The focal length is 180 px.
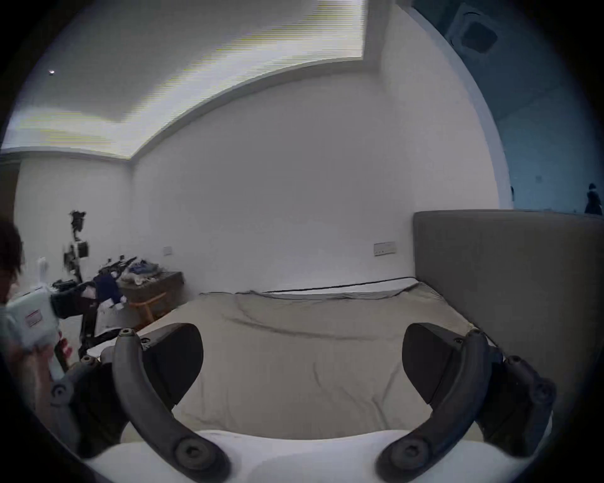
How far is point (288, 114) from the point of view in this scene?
50.33 inches

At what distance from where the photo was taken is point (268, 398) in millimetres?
444

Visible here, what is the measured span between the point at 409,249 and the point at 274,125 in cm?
152.8

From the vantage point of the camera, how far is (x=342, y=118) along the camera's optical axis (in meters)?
1.22

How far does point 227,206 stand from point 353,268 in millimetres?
1189

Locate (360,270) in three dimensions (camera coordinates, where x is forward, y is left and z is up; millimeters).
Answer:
(1370, -465, -226)

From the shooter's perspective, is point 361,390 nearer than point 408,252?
Yes

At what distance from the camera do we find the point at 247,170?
55.24 inches

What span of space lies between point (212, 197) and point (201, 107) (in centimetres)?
97.3

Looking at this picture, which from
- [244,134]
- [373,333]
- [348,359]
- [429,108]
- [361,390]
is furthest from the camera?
[244,134]

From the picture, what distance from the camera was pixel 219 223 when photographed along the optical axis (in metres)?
1.51

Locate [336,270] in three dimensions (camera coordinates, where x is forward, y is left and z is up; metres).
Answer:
(1.399, -0.277, -0.226)

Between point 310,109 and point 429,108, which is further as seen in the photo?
point 310,109

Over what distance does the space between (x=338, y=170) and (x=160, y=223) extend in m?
1.98

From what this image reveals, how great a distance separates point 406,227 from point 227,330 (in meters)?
1.46

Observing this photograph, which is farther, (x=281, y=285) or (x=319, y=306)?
(x=281, y=285)

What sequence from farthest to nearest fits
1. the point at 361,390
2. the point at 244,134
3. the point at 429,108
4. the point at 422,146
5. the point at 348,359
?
the point at 244,134 > the point at 422,146 > the point at 429,108 > the point at 348,359 > the point at 361,390

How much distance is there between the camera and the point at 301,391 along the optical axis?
1.527 ft

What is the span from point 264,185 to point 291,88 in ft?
3.17

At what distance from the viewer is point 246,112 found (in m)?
1.33

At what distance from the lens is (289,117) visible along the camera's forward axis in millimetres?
1282

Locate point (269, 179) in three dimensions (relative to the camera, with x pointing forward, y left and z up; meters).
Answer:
(1.385, 0.267, 0.505)

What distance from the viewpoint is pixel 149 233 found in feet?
5.59
